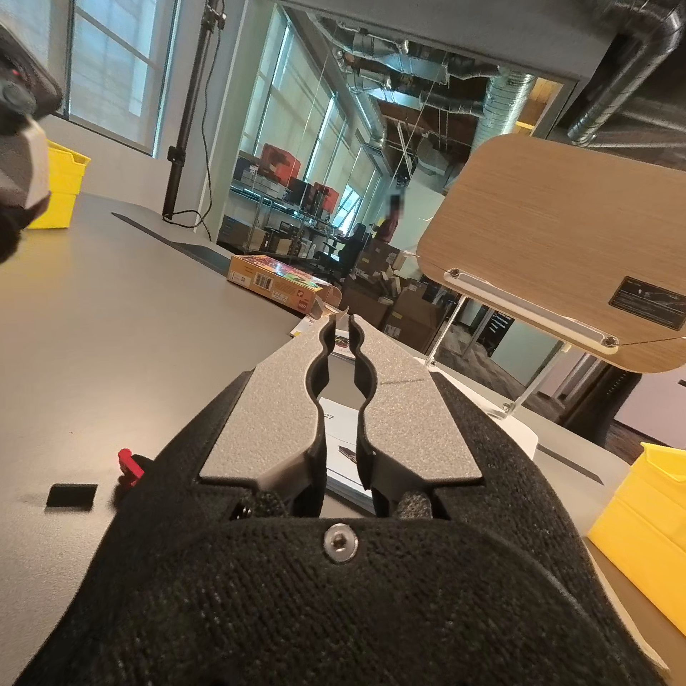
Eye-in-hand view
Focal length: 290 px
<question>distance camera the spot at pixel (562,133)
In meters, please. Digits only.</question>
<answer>2.80</answer>
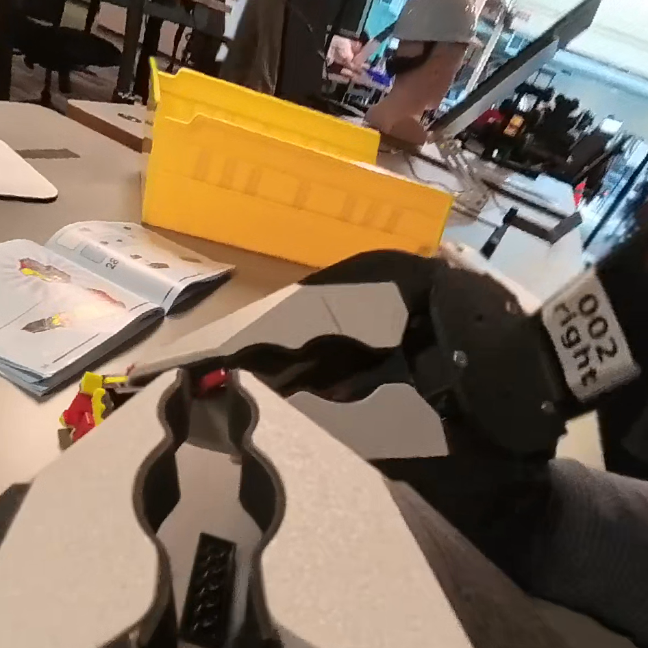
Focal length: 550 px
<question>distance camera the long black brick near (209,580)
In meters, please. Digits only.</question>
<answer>0.19</answer>
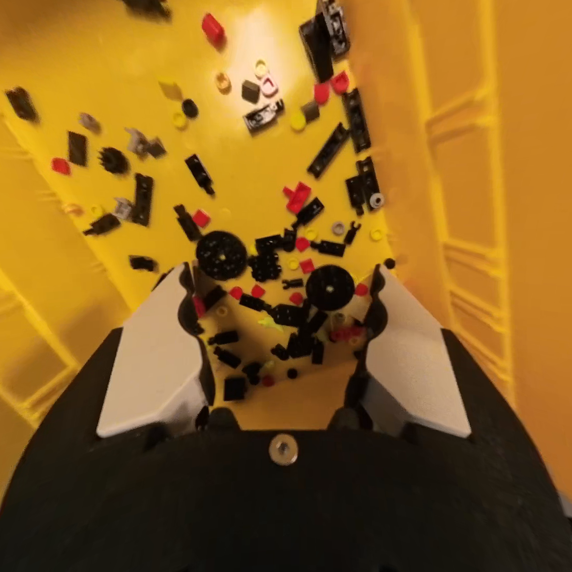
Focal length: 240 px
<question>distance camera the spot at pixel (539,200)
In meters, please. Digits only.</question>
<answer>0.06</answer>
